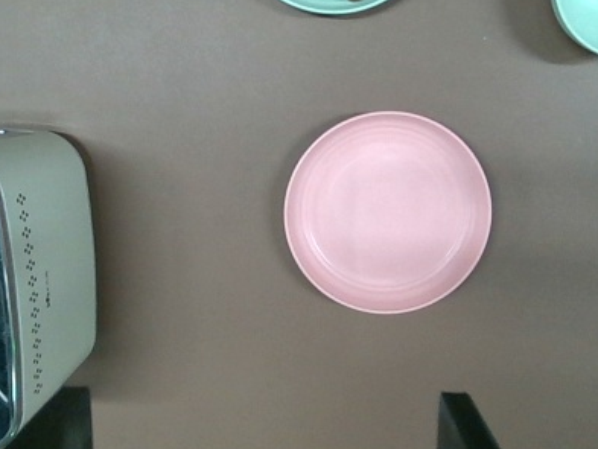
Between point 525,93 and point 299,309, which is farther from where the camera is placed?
point 299,309

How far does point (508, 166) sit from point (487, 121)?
0.050m

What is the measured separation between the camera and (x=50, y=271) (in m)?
0.498

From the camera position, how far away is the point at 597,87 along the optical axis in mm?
553

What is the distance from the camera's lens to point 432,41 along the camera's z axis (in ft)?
1.810

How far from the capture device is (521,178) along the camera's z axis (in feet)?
1.889

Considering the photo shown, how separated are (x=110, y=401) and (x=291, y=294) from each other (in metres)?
0.231

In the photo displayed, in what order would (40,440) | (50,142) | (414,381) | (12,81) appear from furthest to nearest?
(414,381), (12,81), (50,142), (40,440)

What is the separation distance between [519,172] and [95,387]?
495mm

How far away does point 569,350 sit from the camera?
23.97 inches

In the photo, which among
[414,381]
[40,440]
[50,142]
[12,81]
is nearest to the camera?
[40,440]

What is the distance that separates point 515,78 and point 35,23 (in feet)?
1.527

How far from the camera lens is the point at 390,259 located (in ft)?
1.957

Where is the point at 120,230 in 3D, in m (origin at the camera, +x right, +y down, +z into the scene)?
(-0.182, 0.006, 0.604)

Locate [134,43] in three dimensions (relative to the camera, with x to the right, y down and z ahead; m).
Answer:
(-0.159, -0.175, 0.564)

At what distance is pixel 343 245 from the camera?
59.6cm

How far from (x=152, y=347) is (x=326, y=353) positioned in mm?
183

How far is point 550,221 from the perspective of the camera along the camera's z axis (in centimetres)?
58.3

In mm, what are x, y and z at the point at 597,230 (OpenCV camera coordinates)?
(296, 6, 582)

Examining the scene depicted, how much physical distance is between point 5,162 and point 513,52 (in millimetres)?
456

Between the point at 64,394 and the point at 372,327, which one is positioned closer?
the point at 64,394

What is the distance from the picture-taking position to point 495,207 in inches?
22.96
